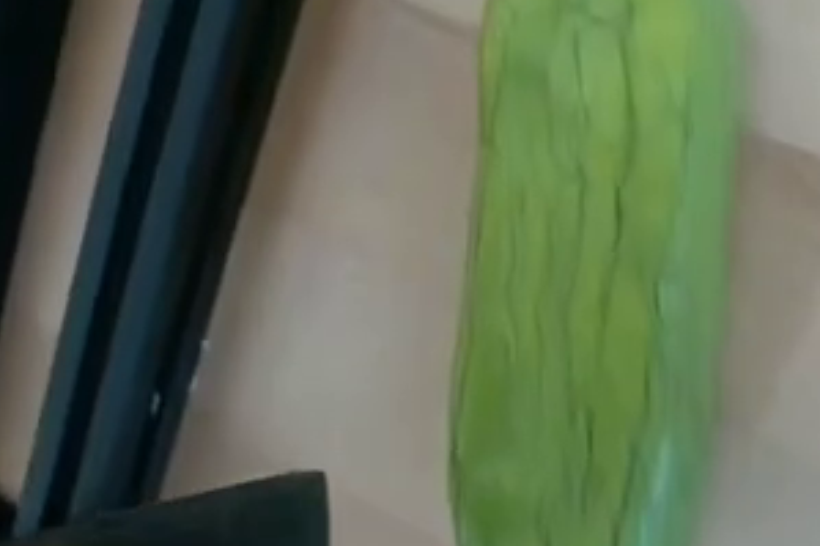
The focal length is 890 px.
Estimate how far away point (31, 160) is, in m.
0.194
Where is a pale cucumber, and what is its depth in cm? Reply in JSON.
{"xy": [593, 503], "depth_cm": 13.7}
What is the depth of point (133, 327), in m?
0.182
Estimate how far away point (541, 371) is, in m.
0.135
